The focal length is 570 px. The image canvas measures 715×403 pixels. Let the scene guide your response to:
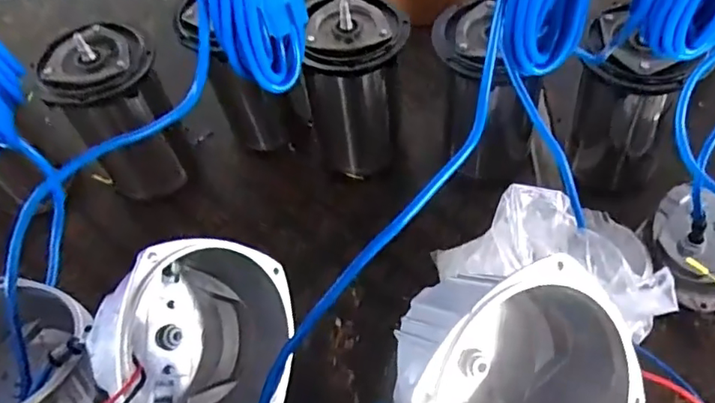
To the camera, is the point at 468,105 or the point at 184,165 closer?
the point at 468,105

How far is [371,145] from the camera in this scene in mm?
786

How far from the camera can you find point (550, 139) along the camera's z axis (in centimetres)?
51.8

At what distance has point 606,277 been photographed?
0.54 m

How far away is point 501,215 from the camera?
544mm

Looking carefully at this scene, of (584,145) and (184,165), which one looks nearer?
(584,145)

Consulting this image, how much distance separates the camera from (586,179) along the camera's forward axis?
0.76 m

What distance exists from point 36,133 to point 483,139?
2.100ft

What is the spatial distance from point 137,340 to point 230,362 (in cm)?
8.5

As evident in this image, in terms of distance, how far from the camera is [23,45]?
1190mm

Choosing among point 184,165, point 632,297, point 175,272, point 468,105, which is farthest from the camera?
point 184,165

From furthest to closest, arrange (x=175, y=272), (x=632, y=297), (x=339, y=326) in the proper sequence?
(x=339, y=326) → (x=632, y=297) → (x=175, y=272)

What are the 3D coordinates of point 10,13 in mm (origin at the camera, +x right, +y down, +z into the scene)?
(-660, -357, 1149)

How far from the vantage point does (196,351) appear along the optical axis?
0.45 meters

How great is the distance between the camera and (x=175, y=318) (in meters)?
0.44

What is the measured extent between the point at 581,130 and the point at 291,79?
1.371ft

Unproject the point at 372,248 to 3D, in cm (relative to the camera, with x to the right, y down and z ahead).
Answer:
(1.1, 3.3, 40.5)

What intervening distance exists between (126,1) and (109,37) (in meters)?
0.49

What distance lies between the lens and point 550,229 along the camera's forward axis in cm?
55.0

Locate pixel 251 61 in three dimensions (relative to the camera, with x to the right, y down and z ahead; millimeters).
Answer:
(-83, -110, 463)

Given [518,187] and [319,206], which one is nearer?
[518,187]

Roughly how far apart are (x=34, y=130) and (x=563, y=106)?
30.15 inches

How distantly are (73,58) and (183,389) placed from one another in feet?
1.50
